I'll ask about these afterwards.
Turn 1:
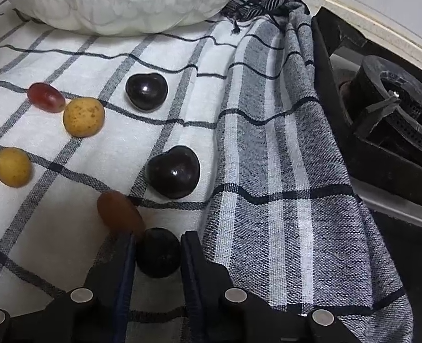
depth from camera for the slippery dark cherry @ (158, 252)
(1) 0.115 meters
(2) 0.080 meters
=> (1)
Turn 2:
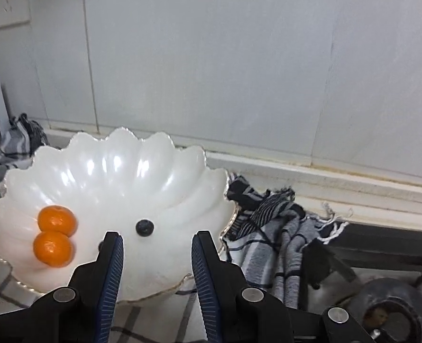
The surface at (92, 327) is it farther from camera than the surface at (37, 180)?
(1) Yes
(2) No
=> (2)
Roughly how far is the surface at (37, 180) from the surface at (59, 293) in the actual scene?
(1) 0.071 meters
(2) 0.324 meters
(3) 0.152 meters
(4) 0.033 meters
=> (2)
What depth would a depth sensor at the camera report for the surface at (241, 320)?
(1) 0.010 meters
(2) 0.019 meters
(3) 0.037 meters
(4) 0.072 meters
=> (4)
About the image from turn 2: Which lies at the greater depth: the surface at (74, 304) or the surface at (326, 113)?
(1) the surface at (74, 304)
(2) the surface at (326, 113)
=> (2)
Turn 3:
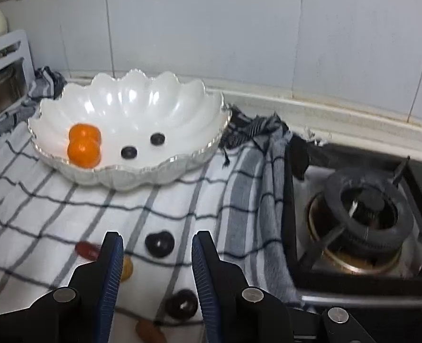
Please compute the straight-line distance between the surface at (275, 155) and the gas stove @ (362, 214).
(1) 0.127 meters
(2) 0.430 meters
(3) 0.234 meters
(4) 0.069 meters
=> (1)
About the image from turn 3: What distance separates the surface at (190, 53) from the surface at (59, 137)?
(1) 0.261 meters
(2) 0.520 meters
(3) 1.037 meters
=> (1)
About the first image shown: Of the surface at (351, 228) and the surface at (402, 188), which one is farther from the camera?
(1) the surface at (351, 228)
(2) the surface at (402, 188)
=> (2)
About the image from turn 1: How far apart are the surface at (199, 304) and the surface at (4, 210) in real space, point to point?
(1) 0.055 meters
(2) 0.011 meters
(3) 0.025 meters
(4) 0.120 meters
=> (4)
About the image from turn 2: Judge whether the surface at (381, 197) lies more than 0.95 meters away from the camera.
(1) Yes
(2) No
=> (2)
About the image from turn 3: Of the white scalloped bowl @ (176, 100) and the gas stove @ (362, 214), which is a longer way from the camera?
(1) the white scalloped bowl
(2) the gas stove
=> (1)
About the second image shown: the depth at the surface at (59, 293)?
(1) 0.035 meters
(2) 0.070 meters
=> (2)
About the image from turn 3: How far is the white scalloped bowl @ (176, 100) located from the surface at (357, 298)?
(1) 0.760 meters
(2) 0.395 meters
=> (2)
